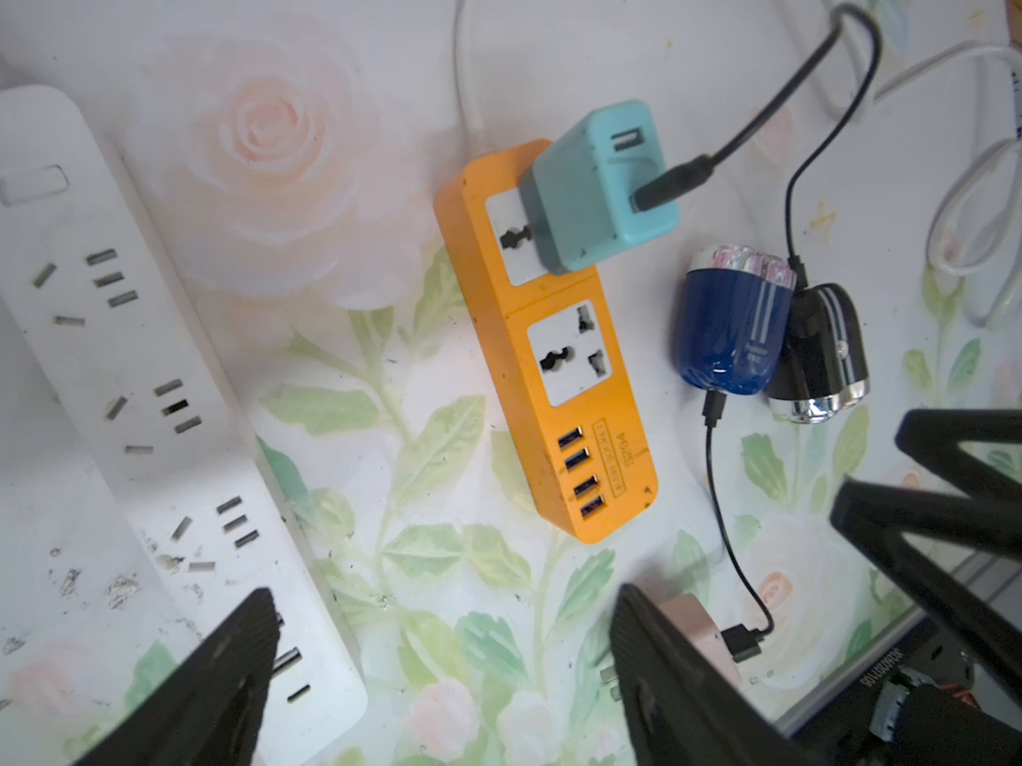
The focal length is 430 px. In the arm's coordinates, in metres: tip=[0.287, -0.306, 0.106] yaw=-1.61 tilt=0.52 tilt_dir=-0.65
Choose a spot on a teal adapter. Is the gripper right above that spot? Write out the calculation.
Teal adapter: at (579, 184)
Where the gripper would land: (379, 484)
Gap right in the picture ≈ 0.056 m
Gap up in the picture ≈ 0.105 m
Picture right, in the arm's axes = (cos(yaw), sin(yaw)) = (cos(-1.61), sin(-1.61)) = (-0.039, -0.999)
Picture up, in the arm's axes = (-sin(yaw), cos(yaw)) = (0.999, -0.039)
Move = gap right * picture right + gap up * picture up = 0.056 * (-0.039, -0.999) + 0.105 * (0.999, -0.039) = (0.103, -0.060) m
Goal = tip + move = (0.287, -0.306) + (0.103, -0.060) = (0.390, -0.366) m
Distance to move = sqrt(0.103^2 + (-0.060)^2) = 0.119 m
Lined up (within 0.02 m)? 0.119 >= 0.02, so no
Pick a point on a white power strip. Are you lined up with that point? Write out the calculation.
White power strip: at (43, 198)
Where the gripper would land: (379, 484)
Gap right in the picture ≈ -0.102 m
Gap up in the picture ≈ 0.097 m
Picture right, in the arm's axes = (cos(yaw), sin(yaw)) = (cos(-1.61), sin(-1.61)) = (-0.039, -0.999)
Picture up, in the arm's axes = (-sin(yaw), cos(yaw)) = (0.999, -0.039)
Move = gap right * picture right + gap up * picture up = -0.102 * (-0.039, -0.999) + 0.097 * (0.999, -0.039) = (0.101, 0.098) m
Goal = tip + move = (0.287, -0.306) + (0.101, 0.098) = (0.388, -0.208) m
Distance to move = sqrt(0.101^2 + 0.098^2) = 0.141 m
Lined up (within 0.02 m)? 0.141 >= 0.02, so no
